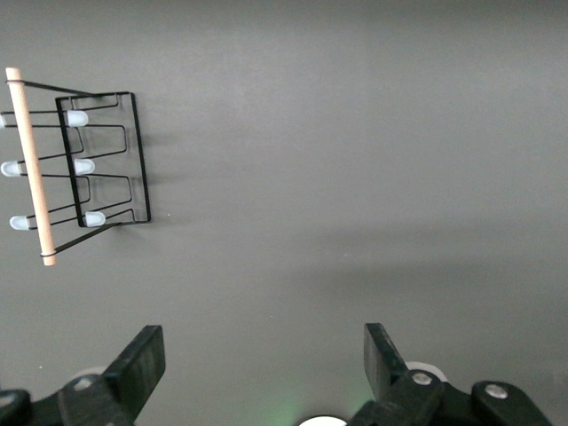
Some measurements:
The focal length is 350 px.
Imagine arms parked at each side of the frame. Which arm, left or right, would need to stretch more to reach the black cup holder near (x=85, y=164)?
Right.
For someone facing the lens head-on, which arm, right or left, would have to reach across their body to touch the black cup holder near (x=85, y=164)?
Left.
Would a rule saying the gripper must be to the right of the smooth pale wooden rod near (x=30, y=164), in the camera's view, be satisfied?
Yes.
